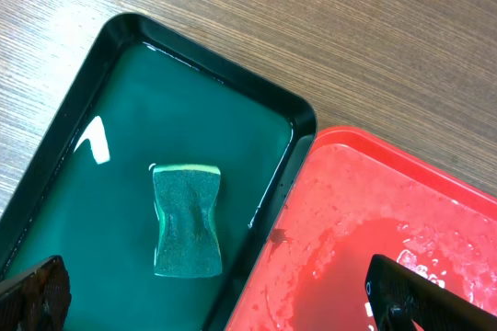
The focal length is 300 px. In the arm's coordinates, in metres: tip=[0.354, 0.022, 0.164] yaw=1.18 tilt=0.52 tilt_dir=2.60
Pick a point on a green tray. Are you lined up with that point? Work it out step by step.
Green tray: at (136, 102)
Going straight down, the gripper lands at: (201, 218)
Error right in the image ≈ -0.057 m
Error up in the image ≈ 0.100 m
Image right, in the arm's axes = (cos(yaw), sin(yaw)) = (cos(1.18), sin(1.18)) = (0.381, 0.925)
Image up, in the arm's axes = (-sin(yaw), cos(yaw)) = (-0.925, 0.381)
Move = error right * image right + error up * image up = -0.057 * (0.381, 0.925) + 0.100 * (-0.925, 0.381) = (-0.114, -0.015) m
Target = tip + move = (0.354, 0.022) + (-0.114, -0.015) = (0.240, 0.007) m
Length of the move = sqrt((-0.114)^2 + (-0.015)^2) = 0.115 m
Lined up (within 0.02 m)? 0.115 >= 0.02, so no
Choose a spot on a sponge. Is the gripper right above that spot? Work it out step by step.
Sponge: at (188, 221)
Going straight down, the gripper lands at: (201, 218)
Error right in the image ≈ -0.010 m
Error up in the image ≈ -0.001 m
Image right, in the arm's axes = (cos(yaw), sin(yaw)) = (cos(1.18), sin(1.18)) = (0.381, 0.925)
Image up, in the arm's axes = (-sin(yaw), cos(yaw)) = (-0.925, 0.381)
Move = error right * image right + error up * image up = -0.010 * (0.381, 0.925) + (-0.001) * (-0.925, 0.381) = (-0.003, -0.010) m
Target = tip + move = (0.354, 0.022) + (-0.003, -0.010) = (0.351, 0.012) m
Length of the move = sqrt((-0.003)^2 + (-0.010)^2) = 0.010 m
Lined up (within 0.02 m)? 0.010 < 0.02, so yes
